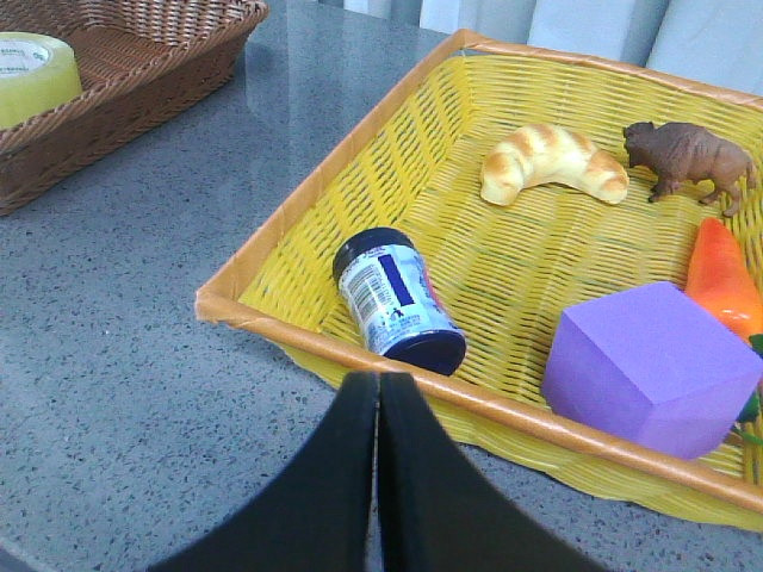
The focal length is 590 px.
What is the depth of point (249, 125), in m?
0.500
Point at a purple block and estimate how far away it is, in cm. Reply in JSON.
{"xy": [649, 362], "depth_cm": 24.4}
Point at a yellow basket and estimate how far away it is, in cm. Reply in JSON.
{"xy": [370, 354], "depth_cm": 21.9}
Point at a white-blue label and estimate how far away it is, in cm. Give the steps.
Location: (396, 300)
Endpoints: (355, 317), (428, 283)
Apparent size = sqrt((428 - 355)**2 + (317 - 283)**2) = 81 px
Physical size ~ 3.8 cm
Distance from the camera = focal length * physical size / apparent size = 590 * 3.8 / 81 = 27.7 cm
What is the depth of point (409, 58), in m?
0.628
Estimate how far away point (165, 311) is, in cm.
33.4
